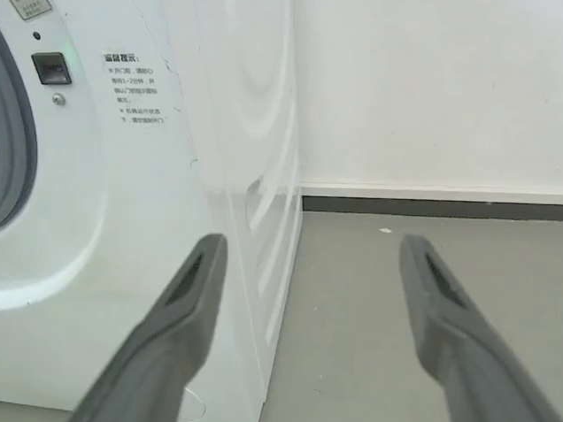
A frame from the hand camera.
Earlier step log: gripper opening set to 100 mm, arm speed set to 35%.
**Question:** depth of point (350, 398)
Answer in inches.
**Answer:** 23.7 in.

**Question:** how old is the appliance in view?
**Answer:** Can't tell from the photo

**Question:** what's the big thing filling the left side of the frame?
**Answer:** It's a white front-loading washer or dryer.

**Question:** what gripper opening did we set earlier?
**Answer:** The gripper opening was set to 100 mm.

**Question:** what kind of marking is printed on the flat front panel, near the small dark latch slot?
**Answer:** Small dark lines of Chinese text

